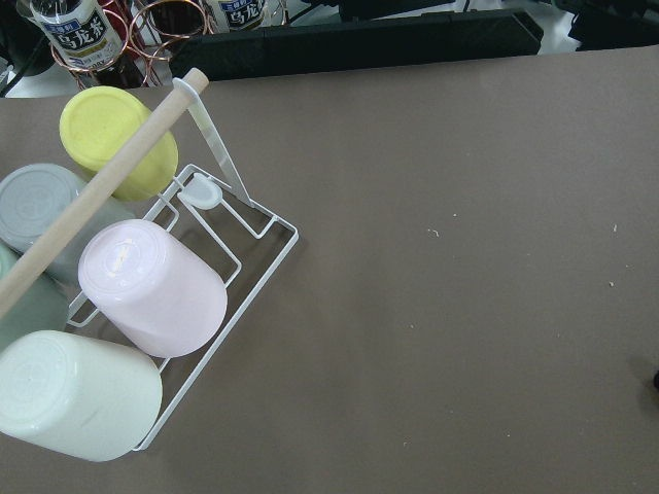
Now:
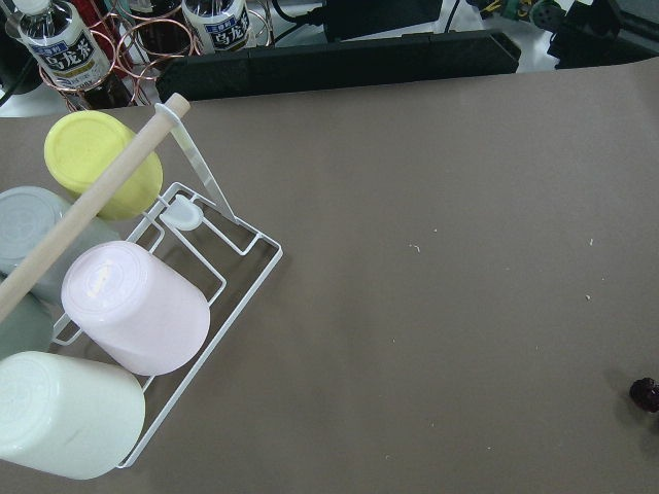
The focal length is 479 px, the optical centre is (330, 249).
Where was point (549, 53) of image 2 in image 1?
[570, 35]
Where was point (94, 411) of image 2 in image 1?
[111, 392]
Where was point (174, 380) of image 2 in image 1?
[190, 363]
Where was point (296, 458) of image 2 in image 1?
[312, 443]
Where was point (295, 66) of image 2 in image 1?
[311, 46]
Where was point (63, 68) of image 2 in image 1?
[75, 47]
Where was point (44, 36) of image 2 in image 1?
[57, 14]
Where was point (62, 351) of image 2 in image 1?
[78, 331]
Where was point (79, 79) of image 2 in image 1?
[92, 59]
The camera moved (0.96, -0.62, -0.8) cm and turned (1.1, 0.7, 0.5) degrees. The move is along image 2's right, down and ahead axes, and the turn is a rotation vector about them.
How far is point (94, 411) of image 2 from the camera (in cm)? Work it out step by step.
In image 1: (111, 392)
Lens distortion: small
Without the rotation = (111, 392) rotated by (-1.1, -0.7, -0.5) degrees = (104, 405)
Disparity in x = 104 - 94 = 10 px
Pixels from centre = 104 - 330 = -226 px
Depth = (focal length * move right - pixels from centre * move ahead) / disparity = (479 * 0.96 - (-226) * (-0.8)) / 10 = (459.84 - 180.8) / 10 = 279.04 / 10 = 27.9 cm
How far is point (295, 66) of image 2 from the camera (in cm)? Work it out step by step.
In image 1: (311, 46)
Lens distortion: small
Without the rotation = (311, 46) rotated by (-1.1, -0.7, -0.5) degrees = (304, 57)
Disparity in x = 304 - 295 = 9 px, too small to triangulate
Depth: about 49.0 cm
